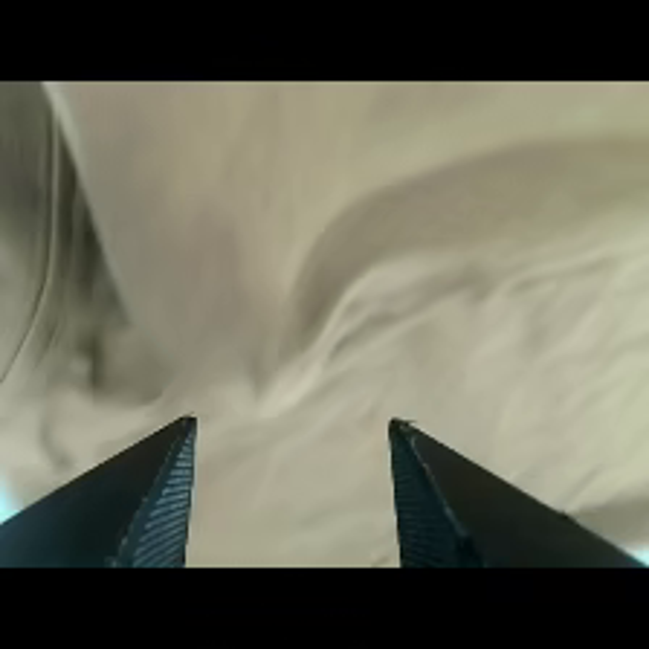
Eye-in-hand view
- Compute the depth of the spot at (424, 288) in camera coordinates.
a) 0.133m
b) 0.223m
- b) 0.223m
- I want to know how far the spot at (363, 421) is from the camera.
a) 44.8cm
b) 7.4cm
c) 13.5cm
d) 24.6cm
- d) 24.6cm
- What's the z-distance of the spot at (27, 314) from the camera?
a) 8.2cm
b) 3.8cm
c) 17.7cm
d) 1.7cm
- c) 17.7cm
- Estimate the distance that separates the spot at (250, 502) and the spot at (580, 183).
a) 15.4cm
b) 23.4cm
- a) 15.4cm
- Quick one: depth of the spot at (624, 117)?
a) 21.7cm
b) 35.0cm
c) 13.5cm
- a) 21.7cm
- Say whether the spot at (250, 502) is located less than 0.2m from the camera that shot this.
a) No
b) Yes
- a) No
